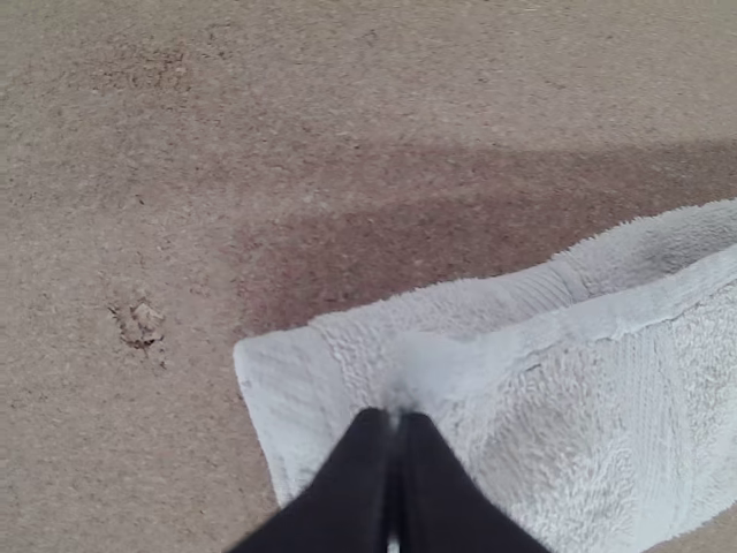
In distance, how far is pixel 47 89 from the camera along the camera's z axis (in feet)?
0.485

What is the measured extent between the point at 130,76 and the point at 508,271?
121 mm

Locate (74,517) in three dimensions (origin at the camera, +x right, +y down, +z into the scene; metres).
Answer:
(-0.087, 0.062, 0.139)

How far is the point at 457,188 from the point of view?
0.176 metres

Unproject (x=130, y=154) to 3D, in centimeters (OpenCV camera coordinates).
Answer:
(-7.1, -3.6, 15.3)

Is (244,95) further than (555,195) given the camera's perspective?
No

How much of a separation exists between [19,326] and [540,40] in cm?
18.1

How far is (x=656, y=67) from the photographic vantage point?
7.97 inches

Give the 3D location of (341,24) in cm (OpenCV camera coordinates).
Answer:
(-1.6, -7.7, 17.3)

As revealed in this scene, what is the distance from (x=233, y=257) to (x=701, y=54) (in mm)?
193

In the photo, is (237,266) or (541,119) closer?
(237,266)

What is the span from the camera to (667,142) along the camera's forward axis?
199 mm

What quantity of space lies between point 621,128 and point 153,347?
158 mm

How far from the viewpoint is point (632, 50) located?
0.200 m

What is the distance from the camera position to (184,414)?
0.494 ft

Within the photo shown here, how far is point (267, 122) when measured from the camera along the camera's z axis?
0.164 m

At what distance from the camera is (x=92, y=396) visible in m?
0.144

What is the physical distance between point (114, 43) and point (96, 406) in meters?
0.102

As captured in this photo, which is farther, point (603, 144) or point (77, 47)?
point (603, 144)

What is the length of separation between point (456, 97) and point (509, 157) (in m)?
0.024

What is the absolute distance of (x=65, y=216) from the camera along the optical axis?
147mm
